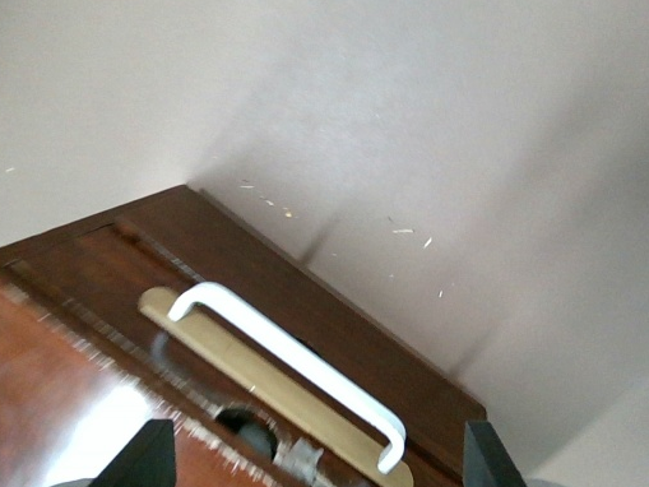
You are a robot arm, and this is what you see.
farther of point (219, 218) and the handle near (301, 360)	Point (219, 218)
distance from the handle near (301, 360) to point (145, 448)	16.0 cm
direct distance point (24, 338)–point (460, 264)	31.0 cm
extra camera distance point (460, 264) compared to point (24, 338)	14.1 cm
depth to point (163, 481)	14.6 cm
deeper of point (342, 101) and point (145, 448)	Point (342, 101)
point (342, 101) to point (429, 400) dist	25.1 cm
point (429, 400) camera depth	39.3 cm
